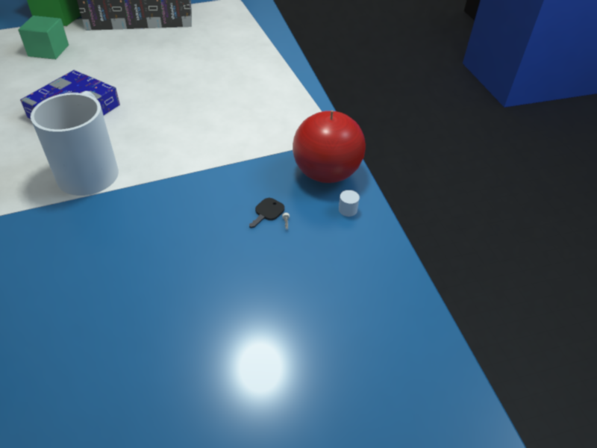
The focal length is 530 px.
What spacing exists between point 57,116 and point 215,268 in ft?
0.781

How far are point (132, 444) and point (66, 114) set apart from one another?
13.71 inches

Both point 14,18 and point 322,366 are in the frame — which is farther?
point 14,18

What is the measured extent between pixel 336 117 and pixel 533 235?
1.251 m

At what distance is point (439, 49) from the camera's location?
7.769 feet

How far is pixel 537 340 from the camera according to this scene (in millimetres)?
1342

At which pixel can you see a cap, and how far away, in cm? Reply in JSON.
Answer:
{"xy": [348, 203], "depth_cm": 53.8}

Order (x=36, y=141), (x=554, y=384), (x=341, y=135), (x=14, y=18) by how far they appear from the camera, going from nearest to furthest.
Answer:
(x=341, y=135)
(x=36, y=141)
(x=14, y=18)
(x=554, y=384)

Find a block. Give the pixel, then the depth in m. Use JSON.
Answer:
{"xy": [43, 37], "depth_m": 0.723}

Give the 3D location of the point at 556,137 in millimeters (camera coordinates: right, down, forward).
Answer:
(952, -318, 1940)

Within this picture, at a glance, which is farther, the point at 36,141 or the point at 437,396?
the point at 36,141

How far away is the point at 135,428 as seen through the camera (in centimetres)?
39.2

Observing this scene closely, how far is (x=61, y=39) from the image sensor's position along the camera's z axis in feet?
2.469

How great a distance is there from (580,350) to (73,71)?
51.19 inches

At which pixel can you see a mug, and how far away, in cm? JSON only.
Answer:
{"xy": [77, 146], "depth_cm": 51.6}

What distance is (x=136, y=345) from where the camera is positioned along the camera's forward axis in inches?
17.31

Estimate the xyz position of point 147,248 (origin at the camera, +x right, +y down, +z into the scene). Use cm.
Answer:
(-14.8, 2.4, 51.3)

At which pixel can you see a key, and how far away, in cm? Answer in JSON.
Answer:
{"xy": [268, 210], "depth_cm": 54.9}

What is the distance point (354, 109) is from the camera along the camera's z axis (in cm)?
202.3

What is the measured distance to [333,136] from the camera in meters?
0.535

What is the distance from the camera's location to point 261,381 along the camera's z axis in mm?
421
